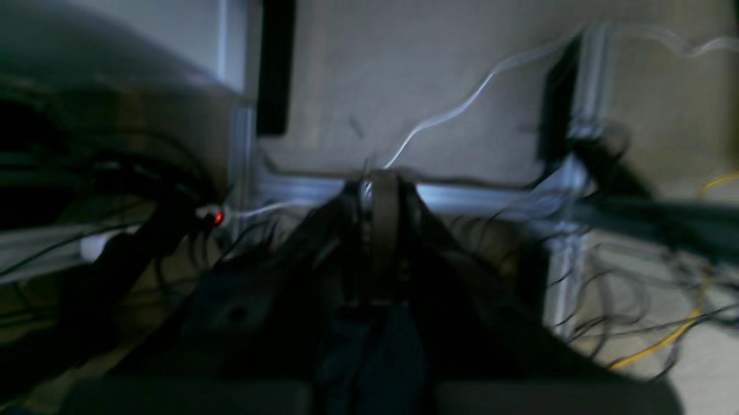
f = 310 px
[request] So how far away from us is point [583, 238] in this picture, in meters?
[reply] 0.662 meters.
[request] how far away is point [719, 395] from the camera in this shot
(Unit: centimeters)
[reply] 70.8 centimeters.
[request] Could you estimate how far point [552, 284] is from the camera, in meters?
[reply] 0.691 meters.
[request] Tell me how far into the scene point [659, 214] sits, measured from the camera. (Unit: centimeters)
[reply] 38.4 centimeters.
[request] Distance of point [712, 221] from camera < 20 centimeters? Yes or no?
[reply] No.
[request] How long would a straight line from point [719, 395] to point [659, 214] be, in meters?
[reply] 0.699 meters.
